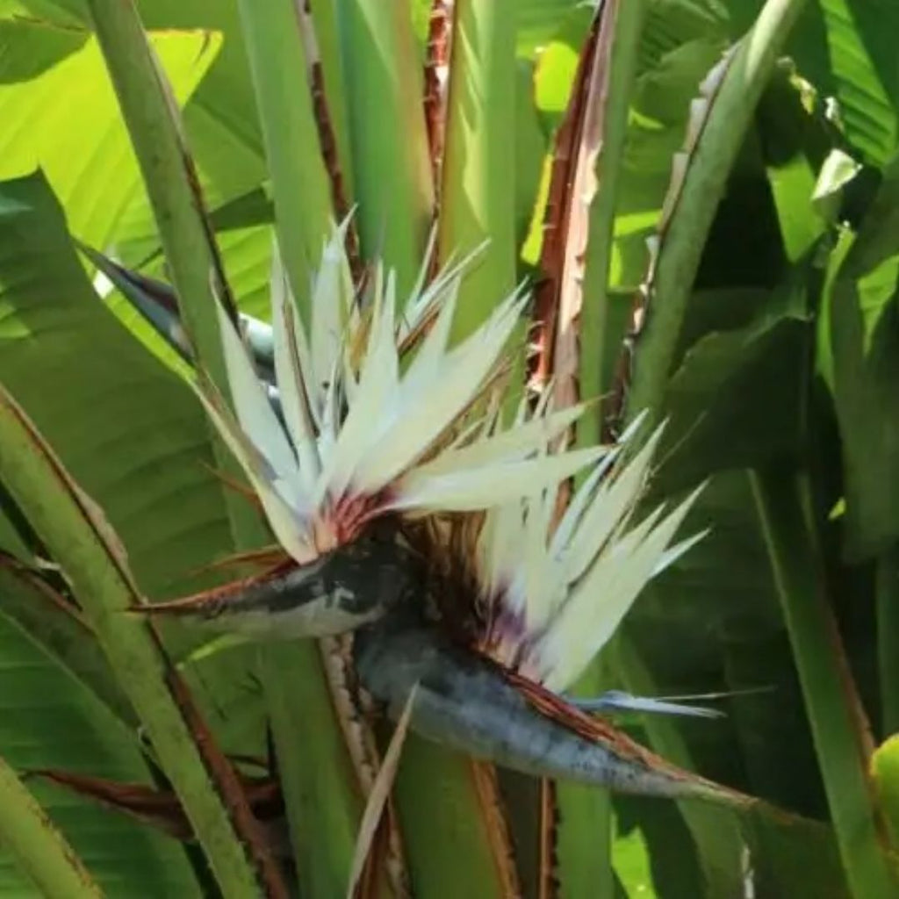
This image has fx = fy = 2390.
Tell me if the pointed white petal seen at [366, 404] would slide into a 0.05 metres opening without touching the sides.
yes

how big is the pointed white petal seen at [366, 404] lengthwise
Answer in metres.
0.14 metres

